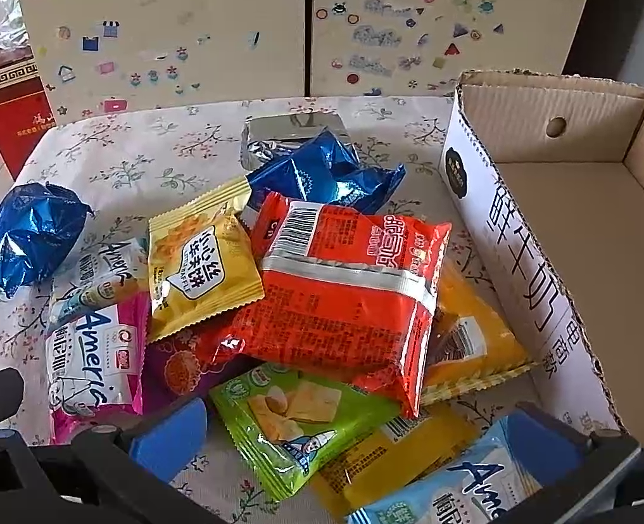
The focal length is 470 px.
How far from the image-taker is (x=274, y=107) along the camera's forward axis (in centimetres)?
42.4

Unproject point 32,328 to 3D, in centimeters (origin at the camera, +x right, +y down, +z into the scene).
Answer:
(-18.6, 3.9, 25.9)

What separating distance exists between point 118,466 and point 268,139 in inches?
11.55

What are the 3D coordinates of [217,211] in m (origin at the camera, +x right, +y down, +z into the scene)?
(-0.056, -0.027, 0.248)

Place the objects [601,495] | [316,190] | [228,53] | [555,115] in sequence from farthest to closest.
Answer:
[228,53]
[555,115]
[316,190]
[601,495]

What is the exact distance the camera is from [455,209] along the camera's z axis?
0.327 meters

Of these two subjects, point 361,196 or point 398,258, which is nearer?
point 398,258

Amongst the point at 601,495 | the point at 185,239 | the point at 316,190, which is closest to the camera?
the point at 601,495

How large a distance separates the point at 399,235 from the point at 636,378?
6.81 inches

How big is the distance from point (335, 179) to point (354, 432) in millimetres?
153

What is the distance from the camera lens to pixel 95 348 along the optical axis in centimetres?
21.3

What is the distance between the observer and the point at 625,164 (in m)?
0.354

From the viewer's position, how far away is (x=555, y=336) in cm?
20.6

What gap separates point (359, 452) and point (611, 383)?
0.505 feet

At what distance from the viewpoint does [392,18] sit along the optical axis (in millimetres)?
376

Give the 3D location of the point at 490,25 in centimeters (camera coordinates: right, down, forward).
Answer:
(15.3, -22.5, 38.1)

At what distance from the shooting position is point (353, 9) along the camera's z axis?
0.369 metres

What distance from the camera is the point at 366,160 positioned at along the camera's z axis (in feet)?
1.196

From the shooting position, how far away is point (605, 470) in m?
0.065

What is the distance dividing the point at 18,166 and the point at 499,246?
28.27 inches

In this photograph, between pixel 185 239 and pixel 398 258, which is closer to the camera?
pixel 398 258

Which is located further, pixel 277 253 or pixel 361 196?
pixel 361 196

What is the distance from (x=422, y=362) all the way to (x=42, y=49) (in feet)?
1.394
